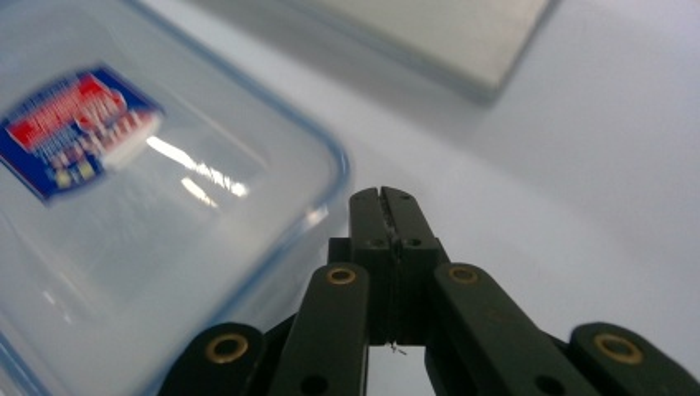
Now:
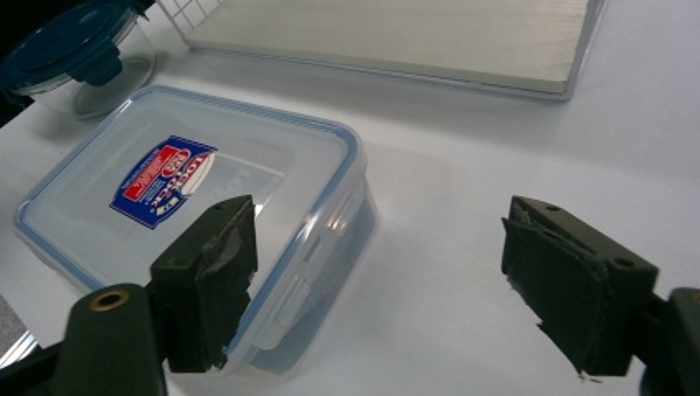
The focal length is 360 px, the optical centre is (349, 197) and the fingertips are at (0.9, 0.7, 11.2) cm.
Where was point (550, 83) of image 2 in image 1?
[485, 80]
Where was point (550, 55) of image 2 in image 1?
[492, 52]
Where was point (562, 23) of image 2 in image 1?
[509, 23]
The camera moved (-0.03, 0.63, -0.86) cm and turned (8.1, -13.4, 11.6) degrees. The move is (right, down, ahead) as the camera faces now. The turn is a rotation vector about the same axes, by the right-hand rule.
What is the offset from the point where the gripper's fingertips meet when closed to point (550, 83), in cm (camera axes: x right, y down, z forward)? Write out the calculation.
In image 1: (485, 80)
Lens distortion: small
Corrected for the turn = (485, 80) rotated by (-8.1, 13.4, -11.6) degrees = (559, 89)
Shift in x = 559 − 550 = 9 px, too small to triangulate
Estimated depth ≈ 22.4 cm
Right of the camera = (x − centre x) × depth ÷ focal length = (550 − 349) × 22.4 ÷ 360 = 12.5 cm
Down from the camera = (y − centre y) × depth ÷ focal length = (83 − 197) × 22.4 ÷ 360 = -7.1 cm
From the fingertips = (right, down, depth) − fingertips = (12.5, -7.1, 22.4) − (0.9, 0.7, 11.2) = (11.6, -7.8, 11.2) cm
Between the fingers? no
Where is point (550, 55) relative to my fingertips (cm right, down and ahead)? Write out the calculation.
In image 1: (492, 52)
Lens distortion: small
Corrected for the turn = (492, 52) rotated by (-8.1, 13.4, -11.6) degrees = (558, 59)
Shift in x = 558 − 550 = 8 px, too small to triangulate
Estimated depth ≈ 23.4 cm
Right of the camera ≈ 13.2 cm
Down from the camera ≈ -9.4 cm
From the fingertips = (right, down, depth) − fingertips = (13.2, -9.4, 23.4) − (0.9, 0.7, 11.2) = (12.3, -10.1, 12.2) cm
Between the fingers? no
